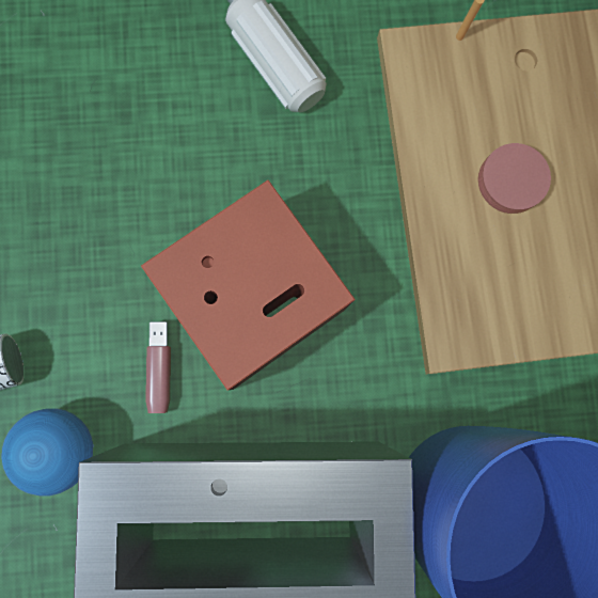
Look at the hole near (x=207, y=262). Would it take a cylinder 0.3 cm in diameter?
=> Yes.
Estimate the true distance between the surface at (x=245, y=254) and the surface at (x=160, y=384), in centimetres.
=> 8.0
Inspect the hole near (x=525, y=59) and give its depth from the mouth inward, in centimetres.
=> 0.4
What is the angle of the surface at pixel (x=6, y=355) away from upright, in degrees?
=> 1
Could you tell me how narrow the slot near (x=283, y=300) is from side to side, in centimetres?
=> 0.6
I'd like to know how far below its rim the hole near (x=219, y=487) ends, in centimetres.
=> 0.8
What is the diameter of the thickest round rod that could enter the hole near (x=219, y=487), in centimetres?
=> 0.6
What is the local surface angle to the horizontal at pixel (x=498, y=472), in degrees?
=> 0
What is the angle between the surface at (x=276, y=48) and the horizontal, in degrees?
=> 7
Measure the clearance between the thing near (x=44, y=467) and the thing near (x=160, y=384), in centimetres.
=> 2.8
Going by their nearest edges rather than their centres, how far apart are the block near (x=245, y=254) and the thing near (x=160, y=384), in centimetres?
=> 0.8
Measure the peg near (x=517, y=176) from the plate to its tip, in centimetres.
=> 0.9
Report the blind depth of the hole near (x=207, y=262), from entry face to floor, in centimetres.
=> 0.5
